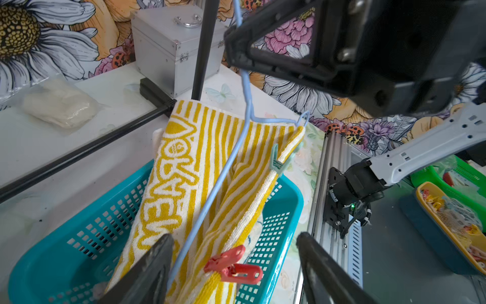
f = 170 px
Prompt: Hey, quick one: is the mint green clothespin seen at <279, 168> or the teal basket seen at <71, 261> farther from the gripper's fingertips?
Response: the teal basket

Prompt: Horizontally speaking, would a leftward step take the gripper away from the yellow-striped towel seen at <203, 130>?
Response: no

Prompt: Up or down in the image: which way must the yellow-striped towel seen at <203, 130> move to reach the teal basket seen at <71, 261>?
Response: down

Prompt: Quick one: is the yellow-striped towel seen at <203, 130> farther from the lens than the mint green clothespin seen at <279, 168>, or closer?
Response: farther

